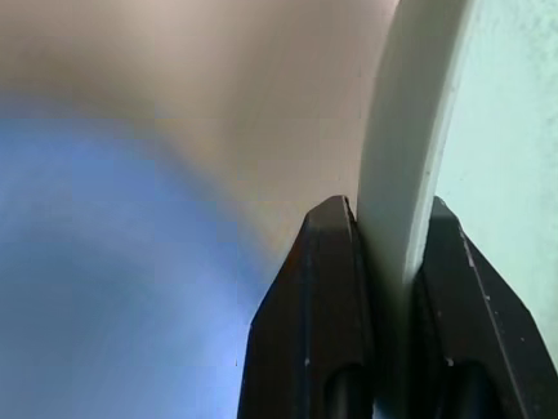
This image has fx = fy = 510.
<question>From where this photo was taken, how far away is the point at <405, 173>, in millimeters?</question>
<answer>I'd say 67 mm.</answer>
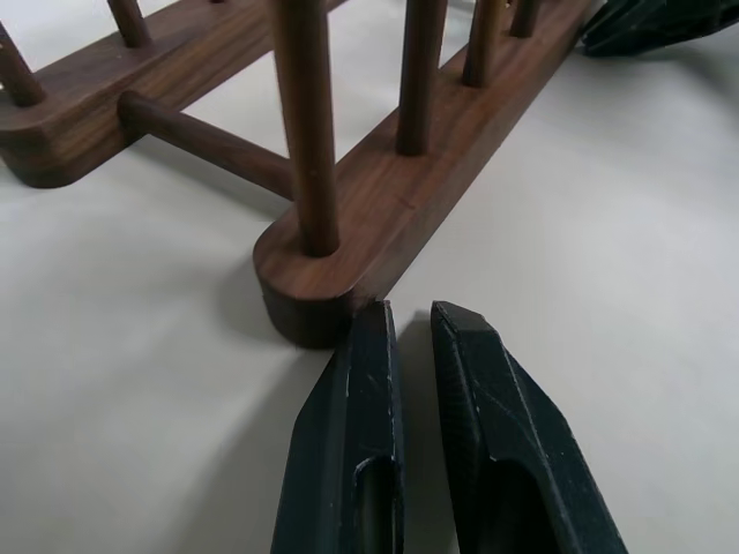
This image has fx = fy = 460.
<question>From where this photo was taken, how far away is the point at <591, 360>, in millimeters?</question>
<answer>I'd say 100 mm.</answer>
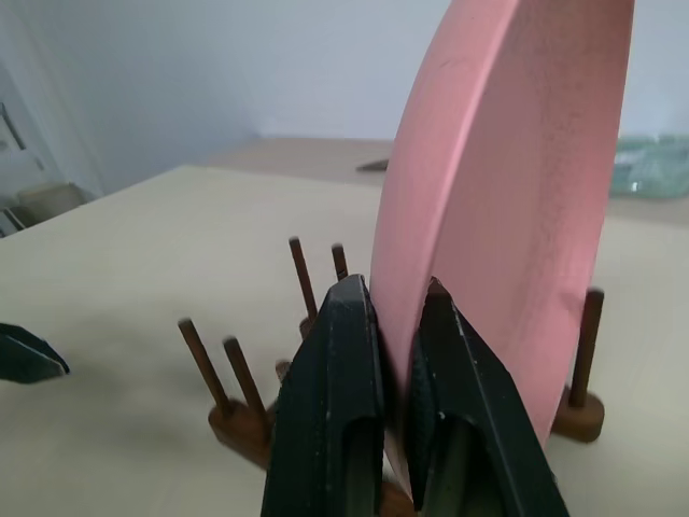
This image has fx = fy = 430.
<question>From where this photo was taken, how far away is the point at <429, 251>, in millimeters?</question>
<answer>I'd say 62 mm.</answer>
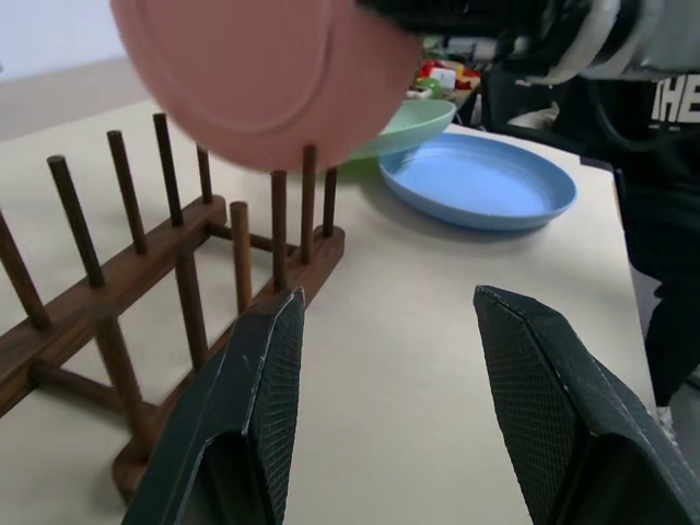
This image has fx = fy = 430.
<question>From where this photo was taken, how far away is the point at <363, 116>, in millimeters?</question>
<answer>I'd say 226 mm.</answer>
